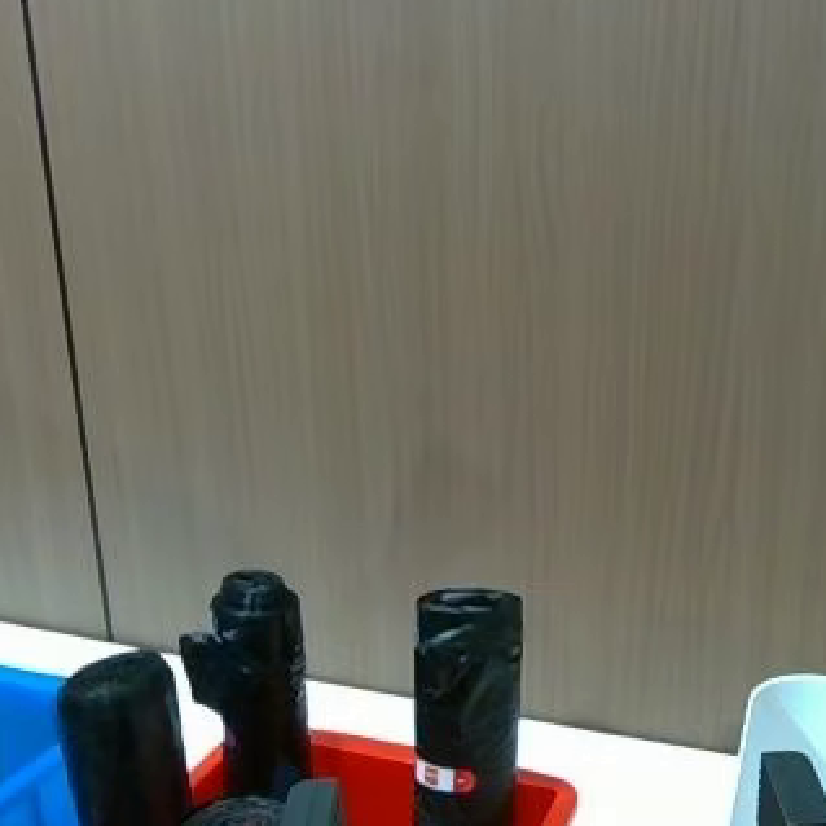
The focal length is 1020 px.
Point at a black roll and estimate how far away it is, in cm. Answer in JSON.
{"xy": [467, 656], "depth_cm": 41.4}
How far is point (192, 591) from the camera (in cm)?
69.7
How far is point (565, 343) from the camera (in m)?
0.568
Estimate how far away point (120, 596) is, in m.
0.718
